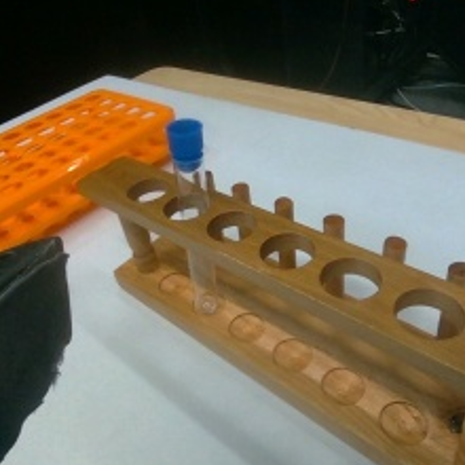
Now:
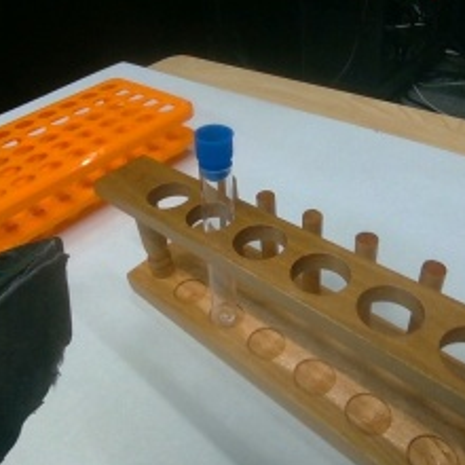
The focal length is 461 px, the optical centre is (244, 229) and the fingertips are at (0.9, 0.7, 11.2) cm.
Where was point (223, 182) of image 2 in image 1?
[198, 175]
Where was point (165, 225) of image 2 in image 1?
[144, 216]
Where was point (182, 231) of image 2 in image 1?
[160, 221]
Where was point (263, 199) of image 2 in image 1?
[238, 190]
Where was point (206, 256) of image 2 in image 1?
[183, 243]
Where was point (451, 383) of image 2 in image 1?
[404, 338]
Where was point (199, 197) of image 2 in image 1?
[175, 190]
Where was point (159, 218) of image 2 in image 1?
[137, 210]
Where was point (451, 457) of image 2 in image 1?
[420, 420]
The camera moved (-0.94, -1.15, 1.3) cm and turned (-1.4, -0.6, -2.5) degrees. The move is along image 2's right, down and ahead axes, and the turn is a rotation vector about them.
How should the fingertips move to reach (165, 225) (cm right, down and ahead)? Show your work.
In image 1: (144, 216)
Lens distortion: small
Corrected for the turn = (144, 216) rotated by (1.4, 0.6, 2.5) degrees = (150, 201)
Disparity in y = 201 - 225 = -24 px
Pixels from centre = 201 - 229 = -28 px
Depth = (focal length * move down - pixels from centre * move ahead) / disparity = (461 * (-1.15) - (-28) * 1.3) / (-24) = (-530.15 - (-36.4)) / (-24) = -493.75 / (-24) = 20.6 cm
Right of the camera = (x - centre x) * depth / focal length = (165 - 244) * 20.6 / 461 = -3.5 cm
Down from the camera = (y - centre y) * depth / focal length = (225 - 229) * 20.6 / 461 = -0.2 cm
Offset = (right, down, depth) - fingertips = (-3.5, -0.2, 20.6) - (0.9, 0.7, 11.2) = (-4.4, -0.9, 9.4) cm
Would closing now pinch that exact spot? no
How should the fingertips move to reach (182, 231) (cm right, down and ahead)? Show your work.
In image 1: (160, 221)
Lens distortion: small
Corrected for the turn = (160, 221) rotated by (1.4, 0.6, 2.5) degrees = (166, 206)
Disparity in y = 206 - 231 = -25 px
Pixels from centre = 206 - 229 = -23 px
Depth = (focal length * move down - pixels from centre * move ahead) / disparity = (461 * (-1.15) - (-23) * 1.3) / (-25) = (-530.15 - (-29.9)) / (-25) = -500.25 / (-25) = 20.0 cm
Right of the camera = (x - centre x) * depth / focal length = (182 - 244) * 20.0 / 461 = -2.7 cm
Down from the camera = (y - centre y) * depth / focal length = (231 - 229) * 20.0 / 461 = 0.1 cm
Offset = (right, down, depth) - fingertips = (-2.7, 0.1, 20.0) - (0.9, 0.7, 11.2) = (-3.6, -0.6, 8.8) cm
Would closing now pinch that exact spot? no
